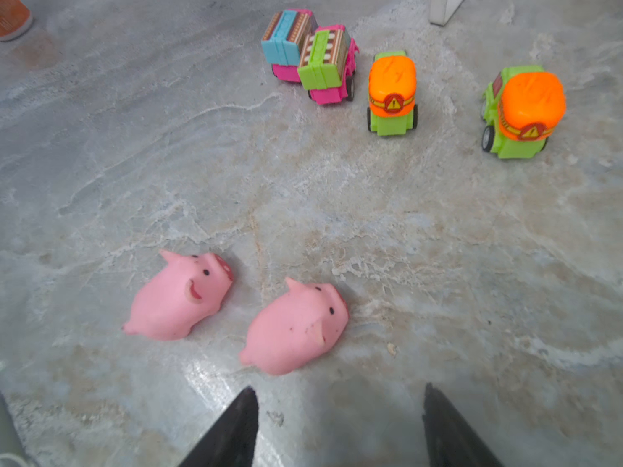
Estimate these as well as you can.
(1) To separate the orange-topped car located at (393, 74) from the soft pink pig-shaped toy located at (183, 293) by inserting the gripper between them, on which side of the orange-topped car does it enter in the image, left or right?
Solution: left
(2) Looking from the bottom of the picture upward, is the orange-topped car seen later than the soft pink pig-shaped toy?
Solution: yes
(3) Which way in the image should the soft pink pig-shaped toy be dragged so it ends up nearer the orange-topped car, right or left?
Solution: right
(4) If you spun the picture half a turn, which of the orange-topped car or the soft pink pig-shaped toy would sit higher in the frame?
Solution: the soft pink pig-shaped toy
